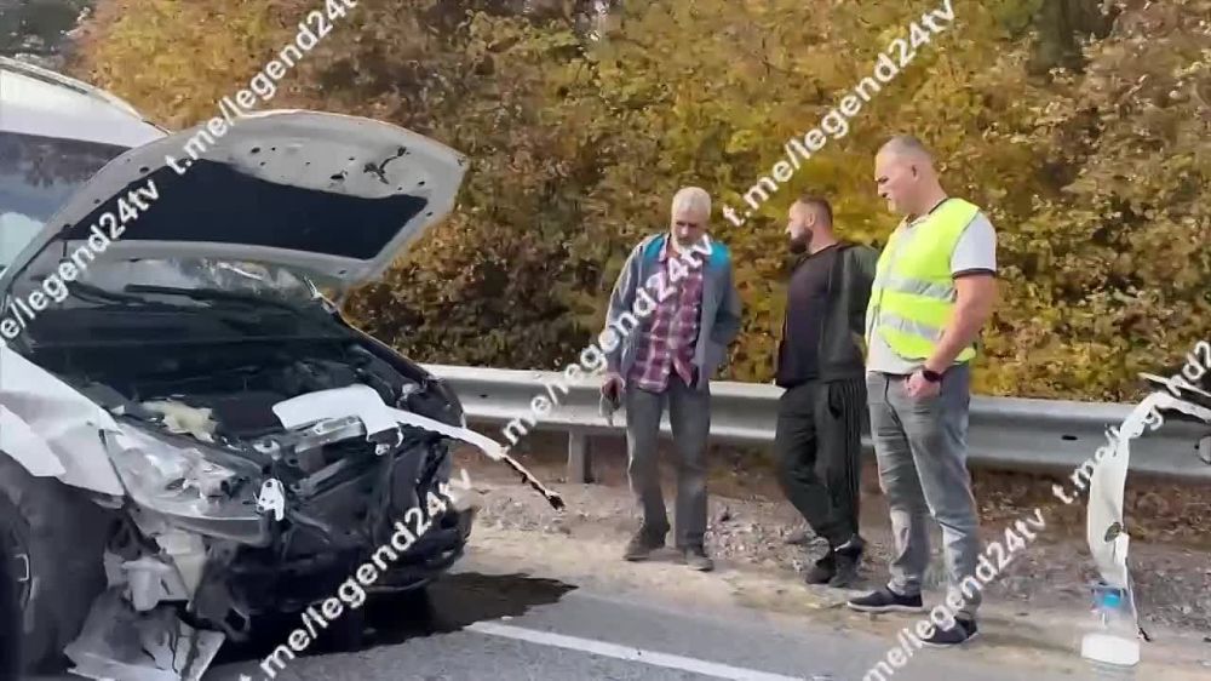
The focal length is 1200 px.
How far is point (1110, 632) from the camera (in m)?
4.10
